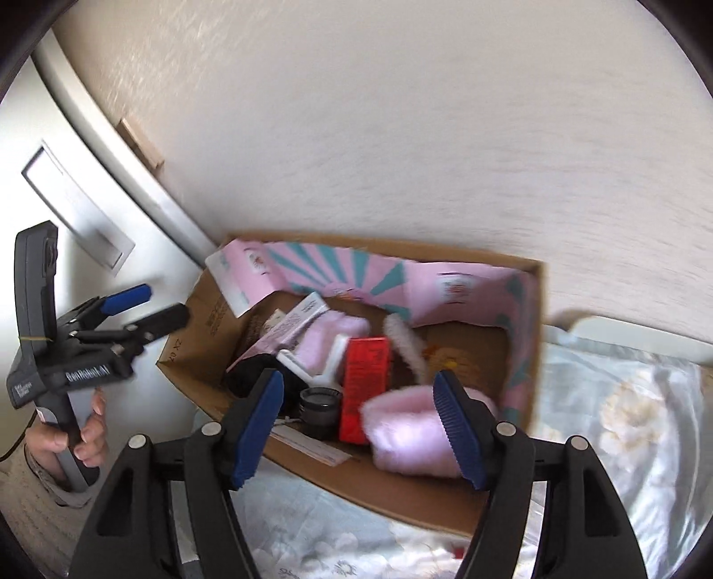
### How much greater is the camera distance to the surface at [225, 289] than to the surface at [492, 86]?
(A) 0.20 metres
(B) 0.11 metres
A

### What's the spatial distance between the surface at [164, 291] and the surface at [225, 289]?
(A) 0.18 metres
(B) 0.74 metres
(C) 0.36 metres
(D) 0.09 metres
D

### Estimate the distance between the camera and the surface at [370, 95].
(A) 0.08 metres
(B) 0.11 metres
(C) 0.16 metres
B

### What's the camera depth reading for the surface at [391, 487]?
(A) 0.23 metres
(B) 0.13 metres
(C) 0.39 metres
B

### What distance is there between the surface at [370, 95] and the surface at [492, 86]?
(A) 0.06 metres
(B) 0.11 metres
A

